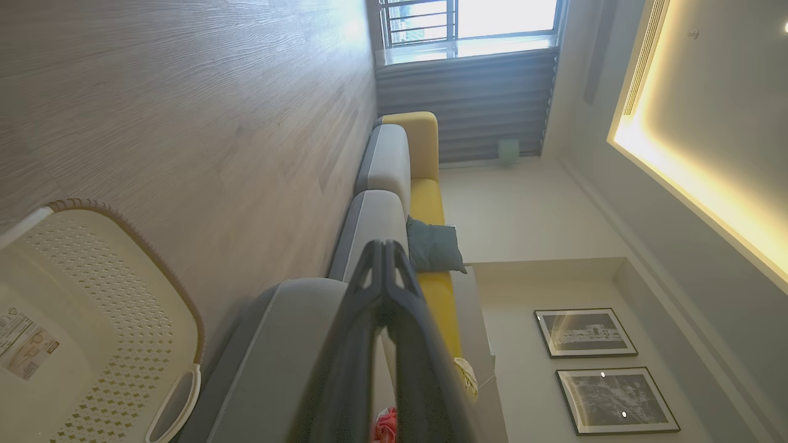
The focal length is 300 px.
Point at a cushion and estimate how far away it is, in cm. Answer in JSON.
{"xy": [384, 173], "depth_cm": 201.1}
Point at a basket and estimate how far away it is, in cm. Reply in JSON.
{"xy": [102, 325], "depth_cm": 41.9}
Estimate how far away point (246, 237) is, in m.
0.833
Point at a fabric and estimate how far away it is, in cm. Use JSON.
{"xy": [485, 93], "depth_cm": 339.5}
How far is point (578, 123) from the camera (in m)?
3.170
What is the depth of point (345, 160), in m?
1.899
